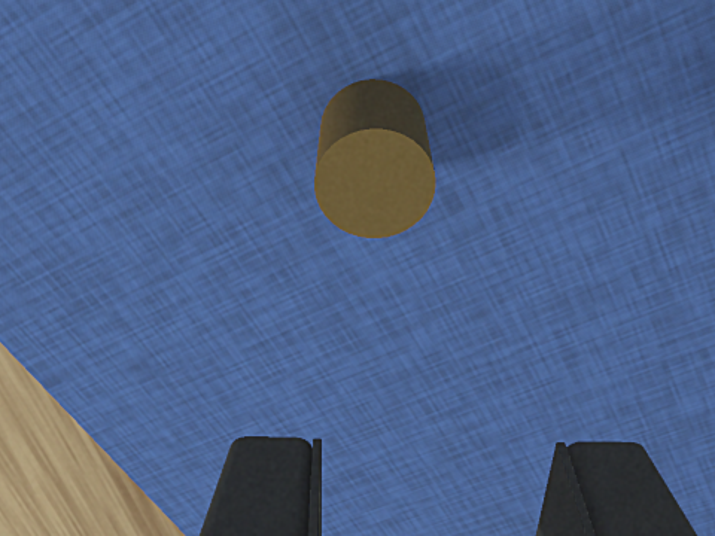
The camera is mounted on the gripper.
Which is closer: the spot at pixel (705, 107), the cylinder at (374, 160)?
cylinder at (374, 160)
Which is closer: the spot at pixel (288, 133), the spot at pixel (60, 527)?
spot at pixel (288, 133)
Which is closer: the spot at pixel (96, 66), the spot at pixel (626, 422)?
spot at pixel (96, 66)
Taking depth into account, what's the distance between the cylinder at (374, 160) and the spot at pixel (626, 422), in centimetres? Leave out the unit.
13.2
